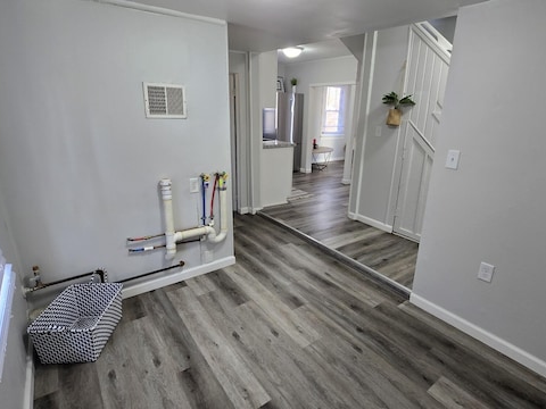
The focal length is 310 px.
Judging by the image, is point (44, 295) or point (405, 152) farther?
point (405, 152)

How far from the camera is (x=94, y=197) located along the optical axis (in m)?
2.21

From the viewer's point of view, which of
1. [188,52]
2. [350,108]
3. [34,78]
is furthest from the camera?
[350,108]

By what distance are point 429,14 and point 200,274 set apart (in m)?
2.75

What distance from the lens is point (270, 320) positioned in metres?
2.25

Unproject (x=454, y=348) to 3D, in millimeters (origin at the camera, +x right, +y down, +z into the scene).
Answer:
(1198, 949, 1990)

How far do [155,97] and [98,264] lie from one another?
1311 millimetres

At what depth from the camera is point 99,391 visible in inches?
66.4

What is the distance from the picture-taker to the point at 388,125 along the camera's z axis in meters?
3.59

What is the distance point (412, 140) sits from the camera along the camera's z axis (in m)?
3.42

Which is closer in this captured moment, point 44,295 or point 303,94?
point 44,295

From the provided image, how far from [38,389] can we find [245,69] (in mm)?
3627

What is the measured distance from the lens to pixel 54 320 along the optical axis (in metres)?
1.94

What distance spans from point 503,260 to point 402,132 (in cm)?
200

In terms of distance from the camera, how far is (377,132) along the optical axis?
12.3 ft

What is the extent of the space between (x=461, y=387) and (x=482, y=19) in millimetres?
2146

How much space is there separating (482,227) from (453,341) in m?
0.80

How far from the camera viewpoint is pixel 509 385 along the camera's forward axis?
1717 mm

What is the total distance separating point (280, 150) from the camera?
449cm

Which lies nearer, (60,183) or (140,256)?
(60,183)

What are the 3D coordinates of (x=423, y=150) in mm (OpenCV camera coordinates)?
(1672, -598, 3351)

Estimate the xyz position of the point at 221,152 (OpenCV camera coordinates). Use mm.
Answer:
(-447, -450, 2681)

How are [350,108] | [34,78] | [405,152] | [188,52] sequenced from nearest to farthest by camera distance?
[34,78]
[188,52]
[405,152]
[350,108]
